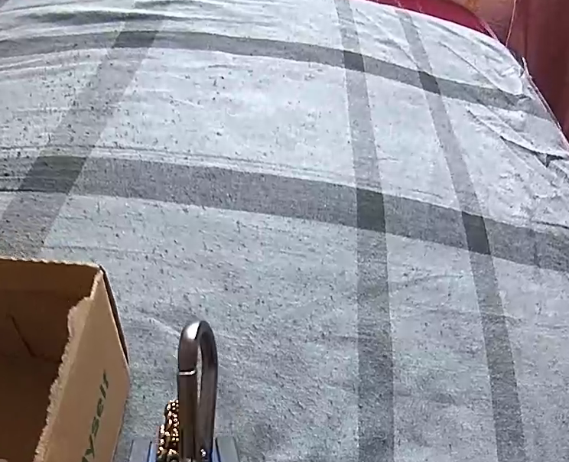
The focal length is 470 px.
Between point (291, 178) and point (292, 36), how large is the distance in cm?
31.8

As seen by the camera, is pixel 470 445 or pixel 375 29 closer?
pixel 470 445

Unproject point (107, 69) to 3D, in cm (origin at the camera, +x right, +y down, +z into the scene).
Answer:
(-21.7, -22.0, 56.5)

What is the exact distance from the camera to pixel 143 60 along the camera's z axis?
23.10 inches

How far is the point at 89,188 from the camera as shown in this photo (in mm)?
415

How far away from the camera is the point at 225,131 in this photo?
501mm

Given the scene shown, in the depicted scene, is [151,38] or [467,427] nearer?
[467,427]

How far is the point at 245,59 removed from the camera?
24.09 inches

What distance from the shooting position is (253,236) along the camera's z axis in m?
0.404

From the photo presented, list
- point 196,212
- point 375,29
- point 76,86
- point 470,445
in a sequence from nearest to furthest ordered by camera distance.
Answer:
point 470,445 < point 196,212 < point 76,86 < point 375,29

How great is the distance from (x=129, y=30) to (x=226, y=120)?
0.270 meters

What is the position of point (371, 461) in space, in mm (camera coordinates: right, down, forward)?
(64, 149, 285)

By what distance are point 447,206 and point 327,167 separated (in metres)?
0.132

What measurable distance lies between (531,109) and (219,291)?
1.933 ft

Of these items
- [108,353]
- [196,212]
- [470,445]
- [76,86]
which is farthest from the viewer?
[76,86]

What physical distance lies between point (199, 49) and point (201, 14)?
0.368 ft

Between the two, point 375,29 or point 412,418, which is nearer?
point 412,418

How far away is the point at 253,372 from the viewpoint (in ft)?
1.047

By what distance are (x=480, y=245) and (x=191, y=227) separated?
283mm

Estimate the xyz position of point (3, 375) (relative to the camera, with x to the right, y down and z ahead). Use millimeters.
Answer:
(-198, 97, 279)

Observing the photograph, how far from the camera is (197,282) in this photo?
36.3 centimetres

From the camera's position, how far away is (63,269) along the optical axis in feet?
0.732

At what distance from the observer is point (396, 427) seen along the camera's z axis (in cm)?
30.7
